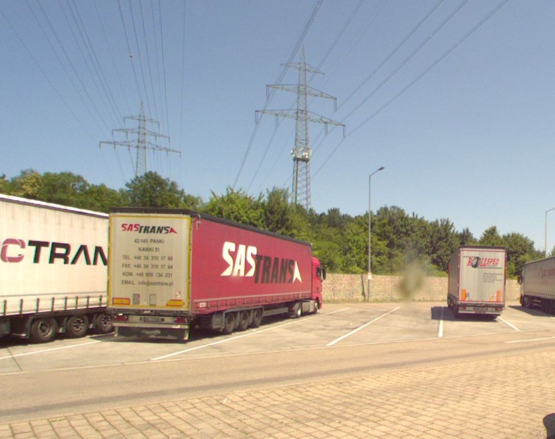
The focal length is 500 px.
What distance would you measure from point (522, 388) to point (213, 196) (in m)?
43.7

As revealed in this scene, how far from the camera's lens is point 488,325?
21.9 metres

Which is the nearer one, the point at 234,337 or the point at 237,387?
the point at 237,387

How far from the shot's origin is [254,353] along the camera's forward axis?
14354mm

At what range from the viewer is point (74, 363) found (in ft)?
43.4

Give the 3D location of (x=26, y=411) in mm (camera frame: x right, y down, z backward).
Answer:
(-3130, 2521, -7598)

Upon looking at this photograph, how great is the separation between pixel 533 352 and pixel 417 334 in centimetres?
810

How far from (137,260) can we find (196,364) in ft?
18.6

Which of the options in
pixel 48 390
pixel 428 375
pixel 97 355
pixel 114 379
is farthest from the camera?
pixel 97 355

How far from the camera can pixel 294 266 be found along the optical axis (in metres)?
26.1

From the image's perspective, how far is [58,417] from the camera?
6.44 meters

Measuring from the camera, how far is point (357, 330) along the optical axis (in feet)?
66.2

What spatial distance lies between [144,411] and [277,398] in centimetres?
155

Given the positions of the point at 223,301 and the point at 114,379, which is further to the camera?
the point at 223,301

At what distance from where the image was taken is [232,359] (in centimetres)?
1306

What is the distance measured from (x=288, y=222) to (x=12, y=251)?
32.2m

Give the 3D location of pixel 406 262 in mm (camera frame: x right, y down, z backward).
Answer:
(14117, 4397, -54311)

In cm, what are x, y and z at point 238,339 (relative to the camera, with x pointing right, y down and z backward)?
(-120, 395, -1761)

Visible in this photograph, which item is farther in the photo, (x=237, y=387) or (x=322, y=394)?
(x=237, y=387)

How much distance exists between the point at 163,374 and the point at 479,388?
20.8ft

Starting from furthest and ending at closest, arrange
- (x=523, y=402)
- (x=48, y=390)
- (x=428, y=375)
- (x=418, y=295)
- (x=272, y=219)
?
(x=418, y=295) → (x=272, y=219) → (x=48, y=390) → (x=428, y=375) → (x=523, y=402)

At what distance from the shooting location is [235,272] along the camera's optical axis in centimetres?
1956

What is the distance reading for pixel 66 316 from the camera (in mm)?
17949
